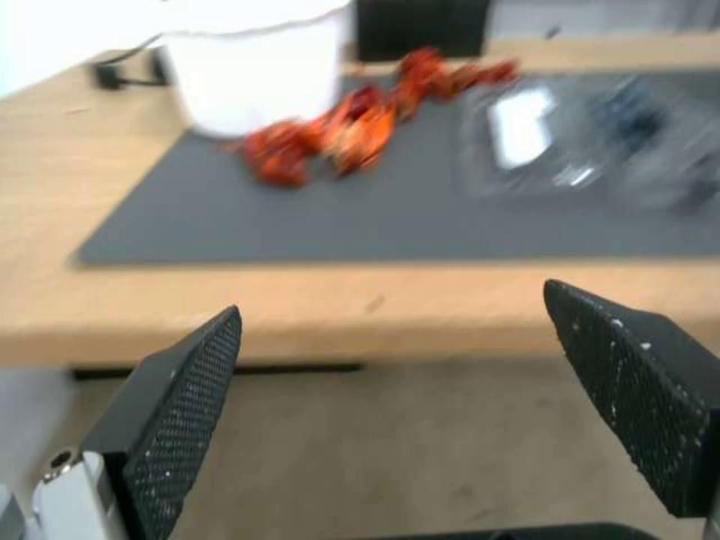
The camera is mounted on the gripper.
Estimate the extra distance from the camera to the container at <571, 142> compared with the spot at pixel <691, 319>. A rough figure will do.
115 millimeters
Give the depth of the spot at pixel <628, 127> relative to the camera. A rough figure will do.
358 millimeters
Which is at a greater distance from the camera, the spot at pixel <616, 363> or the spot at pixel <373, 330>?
the spot at pixel <373, 330>
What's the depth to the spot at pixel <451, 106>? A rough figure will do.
461 millimeters
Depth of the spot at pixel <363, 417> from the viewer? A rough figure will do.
1102 millimeters
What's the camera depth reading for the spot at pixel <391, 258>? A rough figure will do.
256 millimeters
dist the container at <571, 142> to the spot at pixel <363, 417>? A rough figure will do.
894 millimeters
